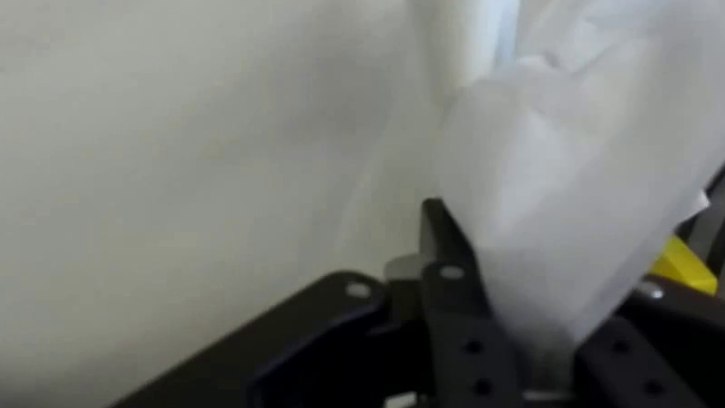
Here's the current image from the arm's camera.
Of the spot at (274,21) and the spot at (318,247), the more remote from the camera is the spot at (318,247).
The distance from the camera to the spot at (12,375) comes out to 252 mm.
The spot at (278,145) lies at roughly 216 mm from the camera.
From the camera, the spot at (392,15) is more distant than the spot at (593,305) by 82 mm.
The z-distance from the camera to the spot at (83,240) is 224 mm.
The spot at (274,21) and the spot at (392,15) are 35 mm apart.
Going straight from the spot at (593,305) to the spot at (12,375) covers 225 mm.
